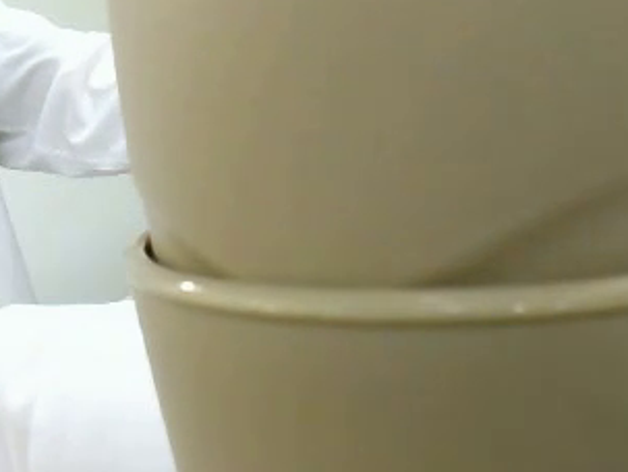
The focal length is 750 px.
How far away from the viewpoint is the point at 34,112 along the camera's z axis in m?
0.630

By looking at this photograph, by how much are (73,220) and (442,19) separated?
2.484 m

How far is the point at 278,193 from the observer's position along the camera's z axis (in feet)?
0.196

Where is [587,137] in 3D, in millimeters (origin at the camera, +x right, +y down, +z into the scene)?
(20, -8, 54)

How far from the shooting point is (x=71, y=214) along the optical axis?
94.23 inches

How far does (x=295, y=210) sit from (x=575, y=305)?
2.3cm

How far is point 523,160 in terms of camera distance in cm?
5.4

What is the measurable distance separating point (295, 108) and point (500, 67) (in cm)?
1.6

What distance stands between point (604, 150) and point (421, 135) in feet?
0.046

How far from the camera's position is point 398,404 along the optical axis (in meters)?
0.058

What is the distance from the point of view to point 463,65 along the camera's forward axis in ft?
0.174

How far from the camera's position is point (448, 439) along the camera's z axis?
0.059m

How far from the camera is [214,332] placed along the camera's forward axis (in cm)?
6.4

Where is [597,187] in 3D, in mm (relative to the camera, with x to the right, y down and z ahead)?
(22, -4, 55)

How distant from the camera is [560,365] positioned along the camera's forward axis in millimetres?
56

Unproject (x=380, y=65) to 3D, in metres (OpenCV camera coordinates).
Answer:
(0.005, -0.013, 0.054)
